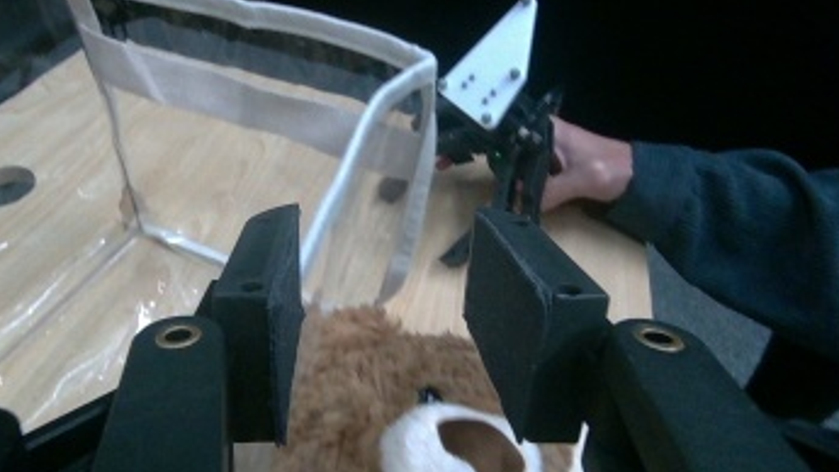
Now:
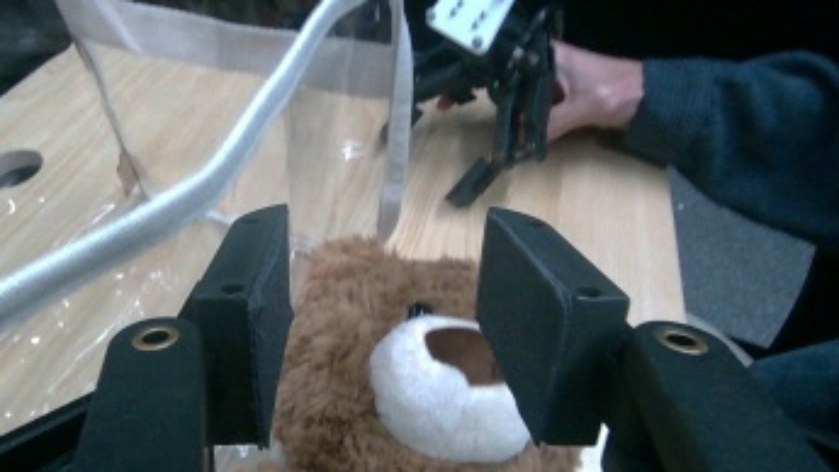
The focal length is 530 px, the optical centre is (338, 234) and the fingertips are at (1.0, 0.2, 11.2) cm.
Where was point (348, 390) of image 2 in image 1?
out of view
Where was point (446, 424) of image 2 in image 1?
out of view
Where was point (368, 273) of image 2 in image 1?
[377, 348]
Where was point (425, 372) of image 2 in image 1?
[437, 464]
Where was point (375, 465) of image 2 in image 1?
out of view
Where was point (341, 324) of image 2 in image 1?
[352, 402]
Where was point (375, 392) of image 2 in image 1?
out of view
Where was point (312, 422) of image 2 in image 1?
out of view
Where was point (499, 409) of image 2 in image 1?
out of view
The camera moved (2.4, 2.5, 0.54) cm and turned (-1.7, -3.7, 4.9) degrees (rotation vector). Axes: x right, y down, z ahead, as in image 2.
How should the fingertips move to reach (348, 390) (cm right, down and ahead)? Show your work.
Same point in image 1: out of view, so can't triangulate
Depth by eye ≈ 19.6 cm
Right of the camera = (x − centre x) × depth ÷ focal length = (348 − 338) × 19.6 ÷ 530 = 0.4 cm
Down from the camera = (y − centre y) × depth ÷ focal length = (390 − 234) × 19.6 ÷ 530 = 5.8 cm
From the fingertips = (right, down, depth) − fingertips = (0.4, 5.8, 19.6) − (1.0, 0.2, 11.2) = (-0.6, 5.6, 8.4) cm
Would the fingertips close on that exact spot? no
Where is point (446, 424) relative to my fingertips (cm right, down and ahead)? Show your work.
Same point in image 1: out of view, so can't triangulate
Depth by eye ≈ 17.7 cm
Right of the camera = (x − centre x) × depth ÷ focal length = (446 − 338) × 17.7 ÷ 530 = 3.6 cm
Down from the camera = (y − centre y) × depth ÷ focal length = (424 − 234) × 17.7 ÷ 530 = 6.3 cm
From the fingertips = (right, down, depth) − fingertips = (3.6, 6.3, 17.7) − (1.0, 0.2, 11.2) = (2.6, 6.1, 6.5) cm
Would the fingertips close on that exact spot? no
